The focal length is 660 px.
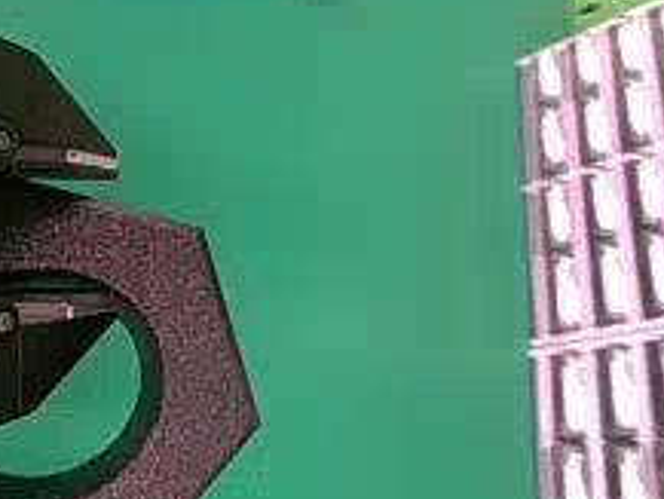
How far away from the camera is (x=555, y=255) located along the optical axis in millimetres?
607

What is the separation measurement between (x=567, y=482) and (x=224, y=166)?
1.234 ft

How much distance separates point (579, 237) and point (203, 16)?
38.8cm

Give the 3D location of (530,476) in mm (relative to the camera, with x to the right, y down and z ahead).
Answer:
(166, 189, 544)

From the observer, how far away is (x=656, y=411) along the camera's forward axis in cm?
49.5

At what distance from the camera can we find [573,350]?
562mm

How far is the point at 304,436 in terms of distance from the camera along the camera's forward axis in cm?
37.6

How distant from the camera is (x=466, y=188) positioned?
1.871ft

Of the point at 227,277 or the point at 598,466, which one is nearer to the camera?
the point at 227,277

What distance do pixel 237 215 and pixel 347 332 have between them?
105 mm

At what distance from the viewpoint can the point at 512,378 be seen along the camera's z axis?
0.56 meters

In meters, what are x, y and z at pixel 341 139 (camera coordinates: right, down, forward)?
(0.007, -0.077, 0.457)

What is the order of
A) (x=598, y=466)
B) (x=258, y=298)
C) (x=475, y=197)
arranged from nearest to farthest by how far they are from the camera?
(x=258, y=298), (x=598, y=466), (x=475, y=197)

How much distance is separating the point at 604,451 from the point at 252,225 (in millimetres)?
342

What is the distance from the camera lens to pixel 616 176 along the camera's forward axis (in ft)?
1.94

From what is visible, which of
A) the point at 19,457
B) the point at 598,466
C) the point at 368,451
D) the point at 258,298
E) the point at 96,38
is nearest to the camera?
the point at 19,457

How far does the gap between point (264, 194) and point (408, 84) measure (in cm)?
20.5

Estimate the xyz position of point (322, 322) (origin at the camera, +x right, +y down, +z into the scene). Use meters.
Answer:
(-0.005, 0.044, 0.406)

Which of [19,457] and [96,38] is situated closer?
[19,457]

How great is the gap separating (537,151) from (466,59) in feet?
0.40

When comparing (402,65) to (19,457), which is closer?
(19,457)

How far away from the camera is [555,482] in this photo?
1.756ft

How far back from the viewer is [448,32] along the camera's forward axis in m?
0.61
